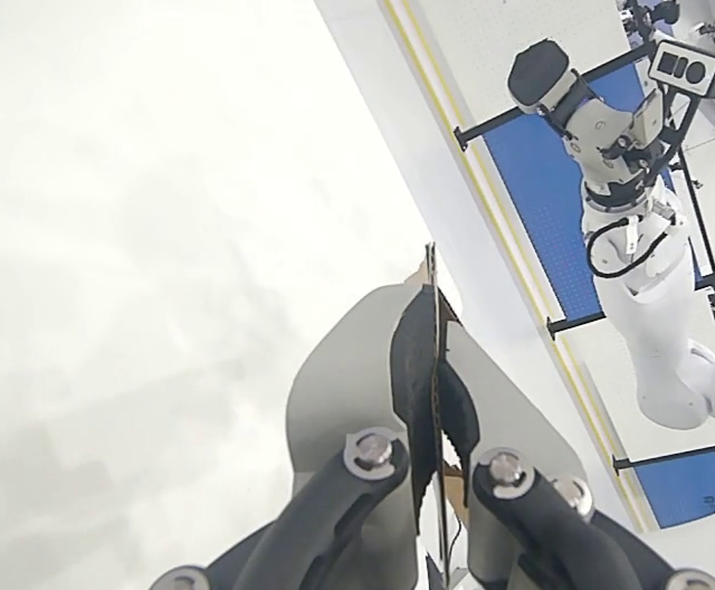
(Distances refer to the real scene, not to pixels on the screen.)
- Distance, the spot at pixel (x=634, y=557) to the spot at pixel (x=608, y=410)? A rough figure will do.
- Roughly 4.4 meters.
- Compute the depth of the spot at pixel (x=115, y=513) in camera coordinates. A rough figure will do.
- It's roughly 0.3 meters from the lens.
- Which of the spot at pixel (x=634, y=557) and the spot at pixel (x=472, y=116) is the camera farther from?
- The spot at pixel (x=472, y=116) is further.
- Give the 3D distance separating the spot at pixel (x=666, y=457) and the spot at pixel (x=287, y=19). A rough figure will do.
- I'd say 4.5 meters.
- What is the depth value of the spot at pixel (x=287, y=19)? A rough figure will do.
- 0.7 meters from the camera.
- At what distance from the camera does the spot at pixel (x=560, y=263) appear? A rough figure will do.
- Roughly 3.4 meters from the viewpoint.
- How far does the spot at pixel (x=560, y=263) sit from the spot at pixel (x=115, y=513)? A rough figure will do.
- They're about 3.4 meters apart.
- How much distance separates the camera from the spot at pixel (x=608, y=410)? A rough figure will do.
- That's 4.0 meters.
